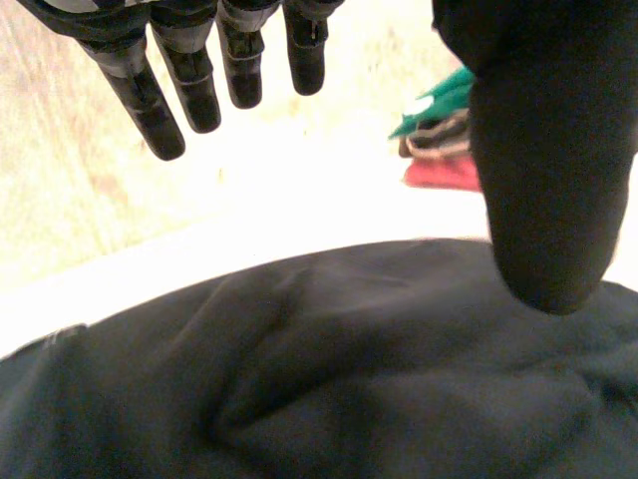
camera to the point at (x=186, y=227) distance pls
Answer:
67.4 centimetres from the camera.
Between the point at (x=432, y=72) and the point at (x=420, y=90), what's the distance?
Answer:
Approximately 6.6 centimetres.
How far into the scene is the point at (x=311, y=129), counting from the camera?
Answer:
Depth: 79.8 centimetres.
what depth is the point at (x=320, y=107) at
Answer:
It's roughly 80.3 centimetres from the lens.
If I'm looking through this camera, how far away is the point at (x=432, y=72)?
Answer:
The camera is 99.7 centimetres from the point at (x=432, y=72).
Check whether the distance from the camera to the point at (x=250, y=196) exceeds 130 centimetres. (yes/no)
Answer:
no
